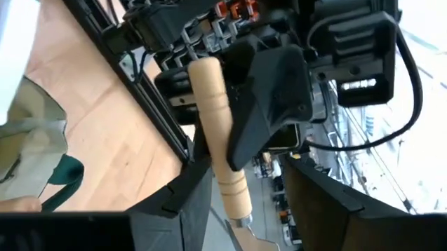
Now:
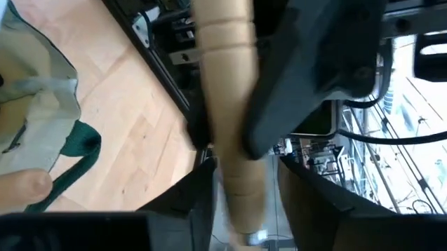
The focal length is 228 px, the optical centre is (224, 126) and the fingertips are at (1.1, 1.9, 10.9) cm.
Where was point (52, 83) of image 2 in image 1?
[44, 123]
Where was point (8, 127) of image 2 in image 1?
[3, 160]
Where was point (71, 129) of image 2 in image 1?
[59, 161]
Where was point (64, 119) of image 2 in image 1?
[53, 153]
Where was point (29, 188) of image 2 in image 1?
[24, 210]
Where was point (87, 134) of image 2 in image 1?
[72, 165]
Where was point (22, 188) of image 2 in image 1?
[18, 211]
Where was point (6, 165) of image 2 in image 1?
[2, 193]
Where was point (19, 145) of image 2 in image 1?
[14, 176]
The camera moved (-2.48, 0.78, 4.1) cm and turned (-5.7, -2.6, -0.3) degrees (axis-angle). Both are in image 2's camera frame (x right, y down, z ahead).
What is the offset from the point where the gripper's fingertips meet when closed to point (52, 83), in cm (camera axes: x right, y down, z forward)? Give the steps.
Same point in image 1: (44, 123)
Lens distortion: small
Without the rotation = (44, 123) rotated by (5.7, 2.6, 0.3) degrees = (59, 100)
Shift in y = 100 − 83 = 17 px
Pixels from centre = 100 − 126 = -26 px
Depth = (focal length × move down − pixels from centre × move ahead) / shift = (228 × 0.78 − (-26) × 4.1) / 17 = (177.84 − (-106.6)) / 17 = 284.44 / 17 = 16.7 cm
Right of the camera ≈ -12.8 cm
Down from the camera ≈ -3.3 cm
Offset = (right, down, depth) − fingertips = (-12.8, -3.3, 16.7) − (1.1, 1.9, 10.9) = (-13.9, -5.2, 5.8) cm
Is that point where the fingertips would close? no
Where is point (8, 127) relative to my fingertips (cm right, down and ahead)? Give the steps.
Same point in image 1: (3, 160)
Lens distortion: small
Without the rotation = (3, 160) rotated by (5.7, 2.6, 0.3) degrees = (24, 135)
Shift in x = 24 − 8 = 16 px
Pixels from centre = 24 − 224 = -200 px
Depth = (focal length × move right − pixels from centre × move ahead) / shift = (228 × (-2.48) − (-200) × 4.1) / 16 = (-565.44 − (-820)) / 16 = 254.56 / 16 = 15.9 cm
Right of the camera ≈ -15.3 cm
Down from the camera ≈ 0.1 cm
Offset = (right, down, depth) − fingertips = (-15.3, 0.1, 15.9) − (1.1, 1.9, 10.9) = (-16.4, -1.8, 5.0) cm
Is that point where the fingertips would close? no
